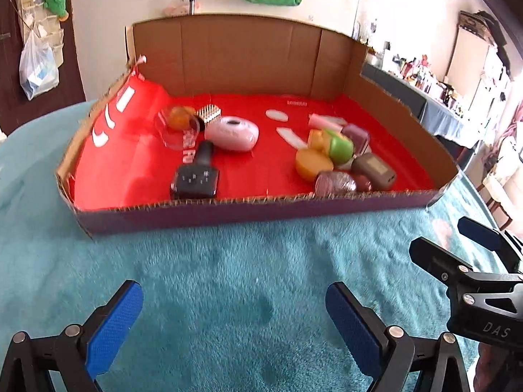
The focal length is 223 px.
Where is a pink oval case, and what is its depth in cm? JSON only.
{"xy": [231, 133], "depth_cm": 19.6}
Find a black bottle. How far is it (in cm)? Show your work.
Pixel: (195, 175)
Opposite edges: (177, 170), (218, 170)
Apparent size = 218 - 177 = 41 px
True size: about 3.2 cm
Depth = focal length * true size / apparent size = 223 * 3.2 / 41 = 17.4 cm
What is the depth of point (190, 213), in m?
0.134
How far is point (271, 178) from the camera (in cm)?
19.3
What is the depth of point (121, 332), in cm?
8.0
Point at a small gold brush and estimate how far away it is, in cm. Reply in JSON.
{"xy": [209, 113], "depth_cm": 22.3}
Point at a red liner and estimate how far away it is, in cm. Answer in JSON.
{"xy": [119, 170], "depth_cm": 16.6}
